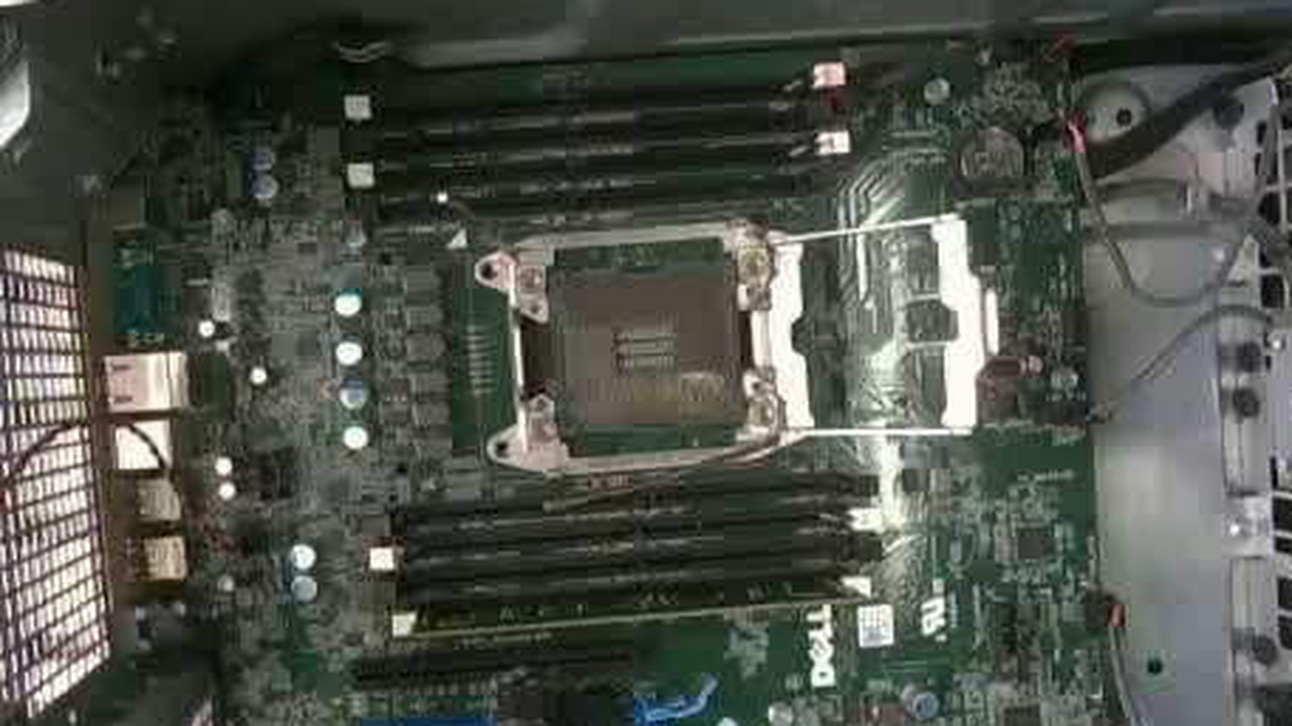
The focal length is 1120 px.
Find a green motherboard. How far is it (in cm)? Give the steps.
Location: (657, 377)
Edge pixels: (196, 505), (1088, 459)
Apparent span = √((1088 − 196)² + (505 − 459)²) = 893 px
True span ≈ 28.6 cm
Depth = focal length × true span ÷ apparent span = 1120 × 28.6 ÷ 893 = 35.9 cm
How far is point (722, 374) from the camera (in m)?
0.351
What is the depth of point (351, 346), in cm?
34.3
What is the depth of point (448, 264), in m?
0.351
